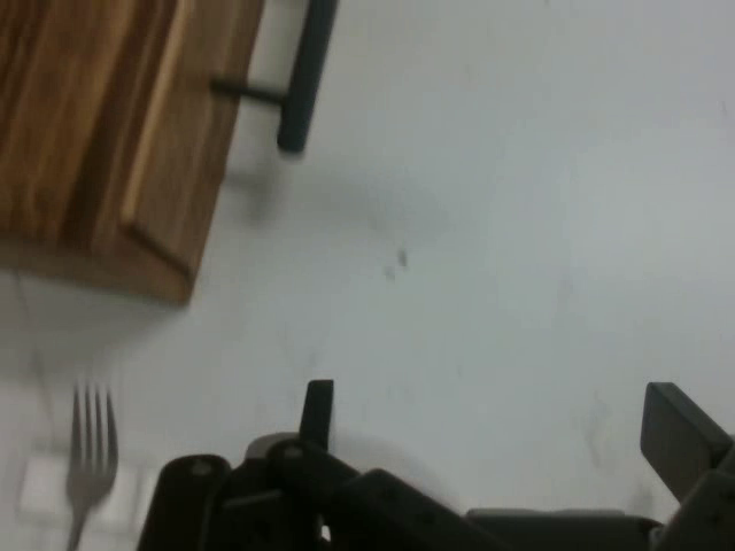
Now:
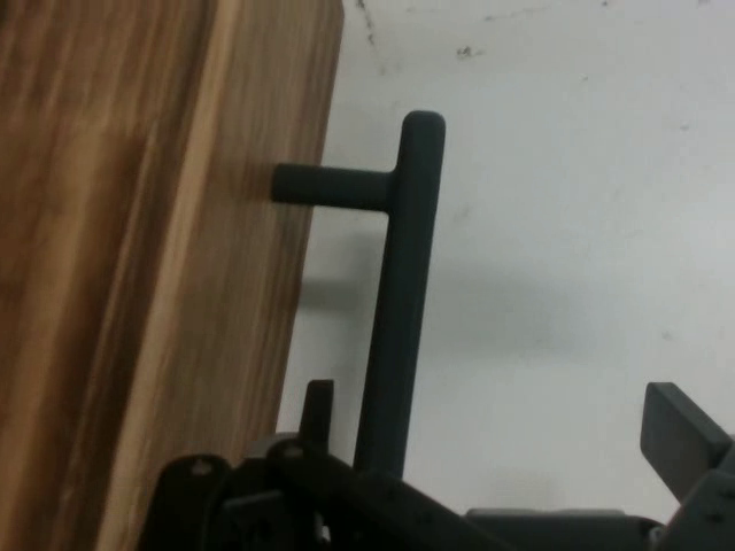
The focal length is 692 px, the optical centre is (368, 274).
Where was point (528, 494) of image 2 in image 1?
[394, 118]
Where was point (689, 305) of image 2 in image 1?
[501, 21]
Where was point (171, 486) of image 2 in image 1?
on the gripper
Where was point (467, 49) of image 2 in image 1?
out of view
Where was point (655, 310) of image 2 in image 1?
[481, 22]
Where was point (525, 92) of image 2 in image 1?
out of view
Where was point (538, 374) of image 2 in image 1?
[408, 54]
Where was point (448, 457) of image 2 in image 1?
[348, 96]
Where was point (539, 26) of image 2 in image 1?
out of view
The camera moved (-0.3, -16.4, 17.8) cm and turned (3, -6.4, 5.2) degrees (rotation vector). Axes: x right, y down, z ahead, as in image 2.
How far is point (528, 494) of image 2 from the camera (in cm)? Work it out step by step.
In image 1: (394, 118)
Lens distortion: small
Without the rotation = (394, 118) rotated by (-3, 6.4, -5.2) degrees = (459, 149)
Disparity in y = 149 − 494 = -345 px
Pixels from centre = 149 − 274 = -125 px
Depth = (focal length × move down − pixels from centre × move ahead) / disparity = (692 × (-16.4) − (-125) × 17.8) / (-345) = (-11348.8 − (-2225)) / (-345) = -9123.8 / (-345) = 26.4 cm
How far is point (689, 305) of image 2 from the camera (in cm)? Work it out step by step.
In image 1: (501, 21)
Lens distortion: small
Without the rotation = (501, 21) rotated by (-3, 6.4, -5.2) degrees = (558, 41)
Disparity in y = 41 − 305 = -264 px
Pixels from centre = 41 − 274 = -233 px
Depth = (focal length × move down − pixels from centre × move ahead) / disparity = (692 × (-16.4) − (-233) × 17.8) / (-264) = (-11348.8 − (-4147.4)) / (-264) = -7201.4 / (-264) = 27.3 cm
